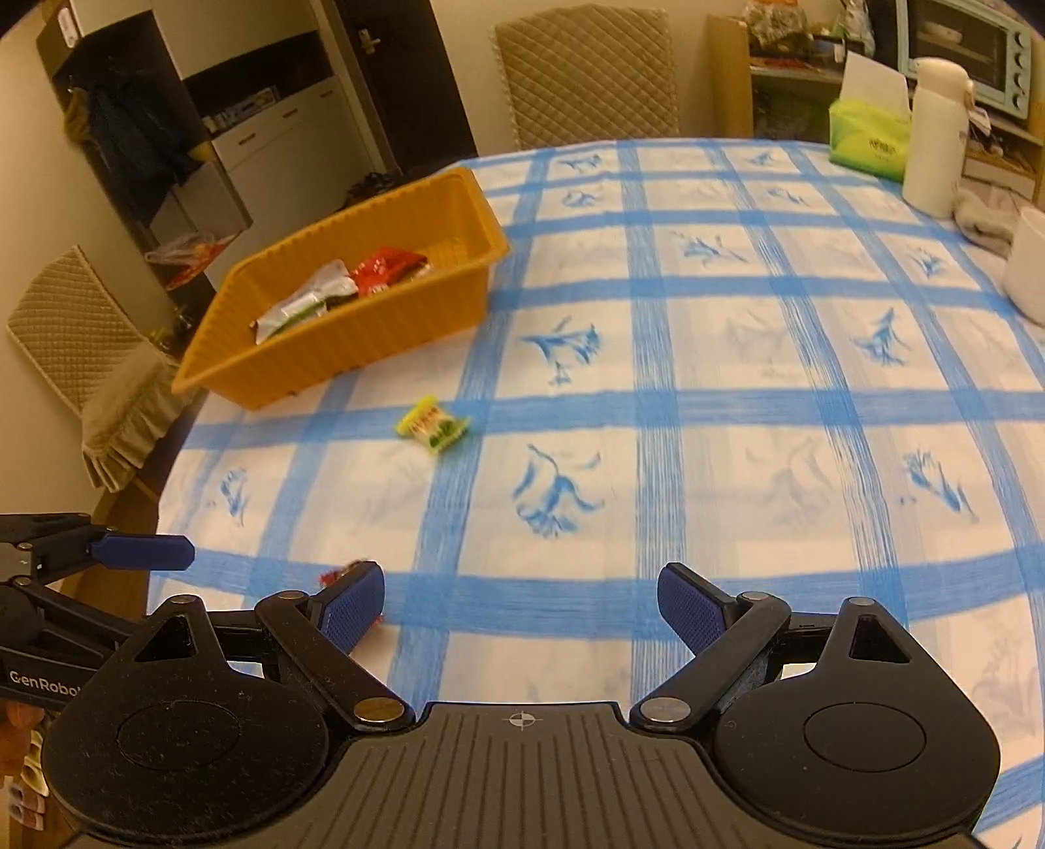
4.7 cm of clearance, enough for the yellow-green candy at (432, 423)?
a: No
b: Yes
b
Estimate the true distance between the yellow-green candy at (432, 423) and the orange basket at (366, 347).
a: 10.1 cm
b: 5.6 cm
a
Between the green tissue pack at (868, 138) and the yellow-green candy at (432, 423), which is further from where the shot was taken?
a: the green tissue pack
b: the yellow-green candy
a
At what distance from the camera does the orange basket at (366, 347) appear?
a: 34.1 cm
b: 243.3 cm
c: 65.6 cm
d: 126.4 cm
a
